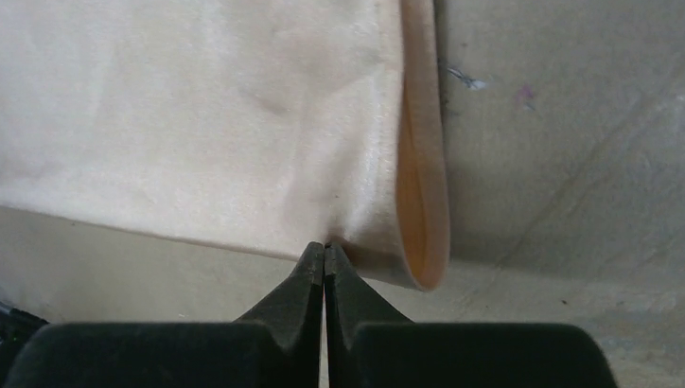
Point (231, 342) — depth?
The camera is 3.2 cm from point (231, 342).
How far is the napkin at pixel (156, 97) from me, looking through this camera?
About 15.6 cm.
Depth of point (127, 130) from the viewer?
Depth: 17.5 cm.
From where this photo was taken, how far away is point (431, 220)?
The camera is 12.8 cm from point (431, 220).
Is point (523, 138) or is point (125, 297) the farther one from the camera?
Point (125, 297), by depth.
